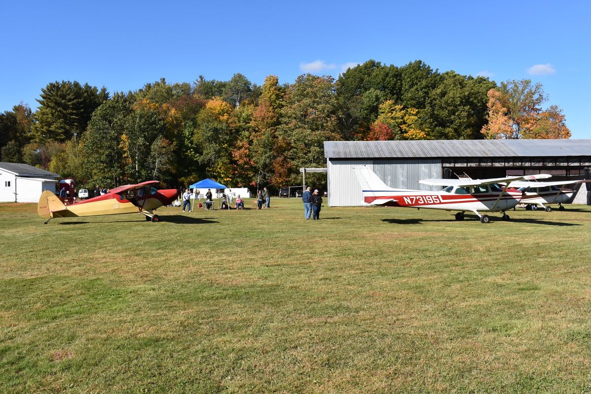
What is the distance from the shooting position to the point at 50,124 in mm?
69688

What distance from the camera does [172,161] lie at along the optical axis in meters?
57.4

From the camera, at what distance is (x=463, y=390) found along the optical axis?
11.5ft

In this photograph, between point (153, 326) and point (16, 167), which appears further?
point (16, 167)

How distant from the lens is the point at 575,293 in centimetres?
634

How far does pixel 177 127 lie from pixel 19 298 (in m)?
60.4

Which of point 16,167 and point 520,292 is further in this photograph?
point 16,167

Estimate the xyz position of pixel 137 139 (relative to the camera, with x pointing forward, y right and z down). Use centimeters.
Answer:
(5153, -1892, -686)

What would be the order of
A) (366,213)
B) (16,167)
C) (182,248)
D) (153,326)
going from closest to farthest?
(153,326) < (182,248) < (366,213) < (16,167)

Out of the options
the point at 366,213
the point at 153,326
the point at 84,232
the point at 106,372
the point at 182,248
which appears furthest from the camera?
the point at 366,213

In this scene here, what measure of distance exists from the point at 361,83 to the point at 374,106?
10693 millimetres

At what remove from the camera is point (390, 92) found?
71.9m

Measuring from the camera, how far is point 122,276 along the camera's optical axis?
8039 millimetres

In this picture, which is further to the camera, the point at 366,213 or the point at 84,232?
the point at 366,213

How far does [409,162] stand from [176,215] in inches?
791

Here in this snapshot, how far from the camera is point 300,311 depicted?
18.6ft

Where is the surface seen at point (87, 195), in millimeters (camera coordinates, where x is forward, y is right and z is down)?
(48781, -23540, -195)

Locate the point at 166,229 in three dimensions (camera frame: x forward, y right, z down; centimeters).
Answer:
(1670, -499, 125)

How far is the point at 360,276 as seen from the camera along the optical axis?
779 cm

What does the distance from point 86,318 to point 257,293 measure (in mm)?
2382

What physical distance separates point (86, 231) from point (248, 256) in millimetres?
8980

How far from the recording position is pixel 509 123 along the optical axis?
59375 mm

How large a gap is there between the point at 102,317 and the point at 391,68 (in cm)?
7369
